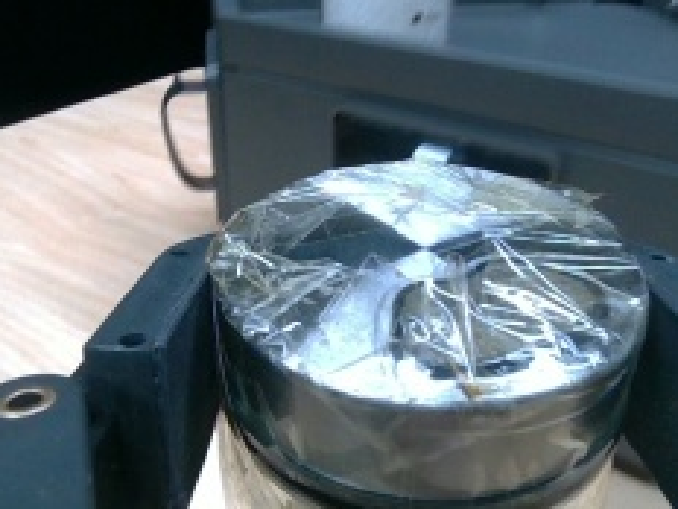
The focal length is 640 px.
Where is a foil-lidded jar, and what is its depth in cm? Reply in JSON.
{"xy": [431, 293], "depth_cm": 8.1}
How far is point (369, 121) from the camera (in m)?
0.21
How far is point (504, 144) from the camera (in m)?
0.19
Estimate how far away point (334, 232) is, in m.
0.09
